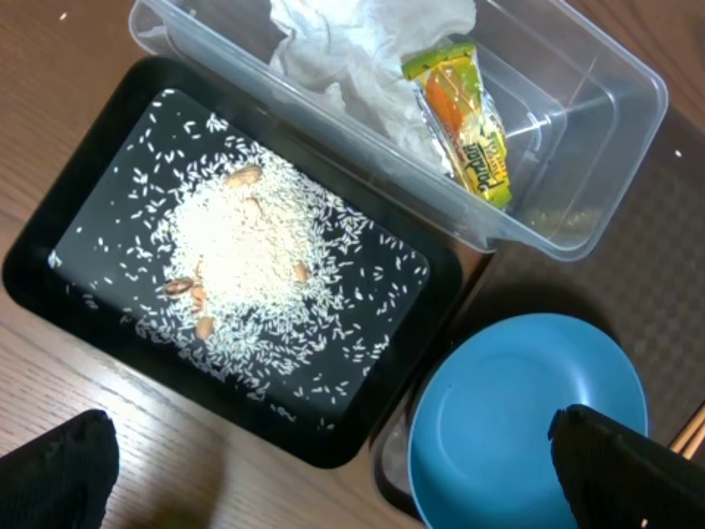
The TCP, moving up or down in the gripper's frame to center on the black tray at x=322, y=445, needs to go 9 in down.
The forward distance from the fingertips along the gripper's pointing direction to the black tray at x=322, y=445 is 8 in.
